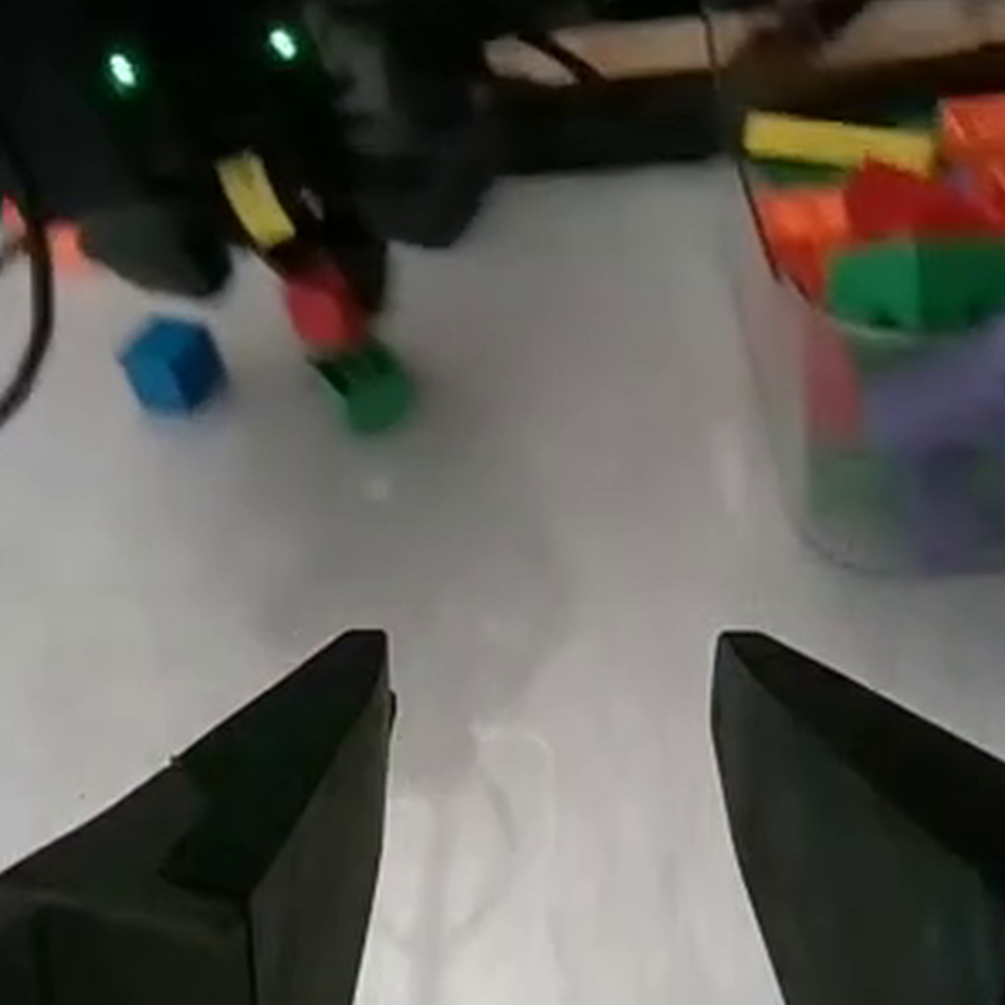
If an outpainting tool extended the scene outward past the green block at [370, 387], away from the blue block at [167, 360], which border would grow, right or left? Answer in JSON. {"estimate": "right"}
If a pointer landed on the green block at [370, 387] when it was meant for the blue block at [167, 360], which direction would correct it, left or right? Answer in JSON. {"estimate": "left"}
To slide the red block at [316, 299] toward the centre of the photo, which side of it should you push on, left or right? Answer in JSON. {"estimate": "left"}
